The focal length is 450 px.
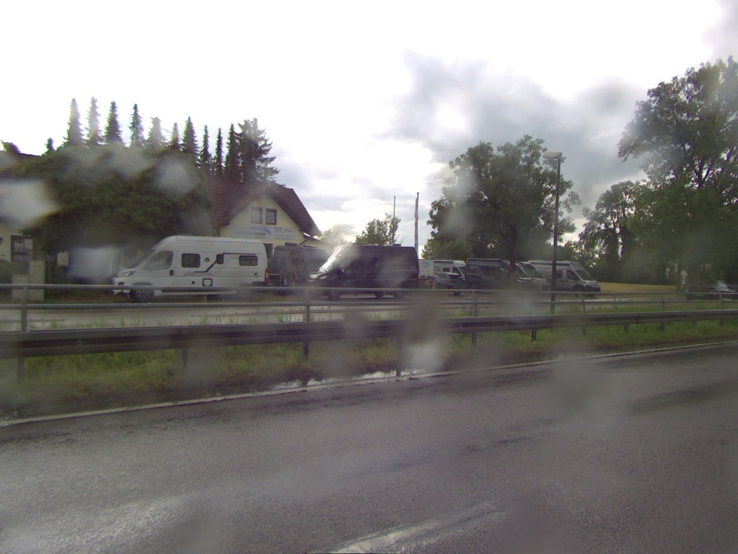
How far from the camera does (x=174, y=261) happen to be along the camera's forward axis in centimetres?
1763

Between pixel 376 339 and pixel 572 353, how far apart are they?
4406mm

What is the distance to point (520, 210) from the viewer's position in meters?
28.2

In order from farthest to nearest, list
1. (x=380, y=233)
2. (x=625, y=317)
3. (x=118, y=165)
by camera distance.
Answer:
(x=380, y=233) → (x=118, y=165) → (x=625, y=317)

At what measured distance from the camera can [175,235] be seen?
17821 millimetres

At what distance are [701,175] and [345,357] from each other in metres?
59.2

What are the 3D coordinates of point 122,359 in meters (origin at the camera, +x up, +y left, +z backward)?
(-1.23, 3.80, -6.86)

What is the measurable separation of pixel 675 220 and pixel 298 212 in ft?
125

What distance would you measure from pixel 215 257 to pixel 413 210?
15.1 meters

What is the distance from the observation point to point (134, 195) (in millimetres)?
19054

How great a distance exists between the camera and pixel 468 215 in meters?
28.4

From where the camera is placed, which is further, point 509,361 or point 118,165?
point 118,165

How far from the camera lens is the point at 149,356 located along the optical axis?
7238mm

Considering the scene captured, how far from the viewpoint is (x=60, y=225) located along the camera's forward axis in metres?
18.4

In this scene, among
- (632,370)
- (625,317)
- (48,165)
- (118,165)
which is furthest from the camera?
(118,165)

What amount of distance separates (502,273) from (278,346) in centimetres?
2793

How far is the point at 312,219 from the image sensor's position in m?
36.5

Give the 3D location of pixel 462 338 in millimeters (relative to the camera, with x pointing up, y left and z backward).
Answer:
(-1364, -2139, -10499)

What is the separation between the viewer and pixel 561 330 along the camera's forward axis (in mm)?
12158

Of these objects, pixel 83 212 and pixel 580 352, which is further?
pixel 83 212

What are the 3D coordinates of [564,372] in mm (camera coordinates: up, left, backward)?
(-2184, -4642, -10941)

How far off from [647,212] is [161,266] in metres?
52.3

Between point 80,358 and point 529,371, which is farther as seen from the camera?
point 529,371
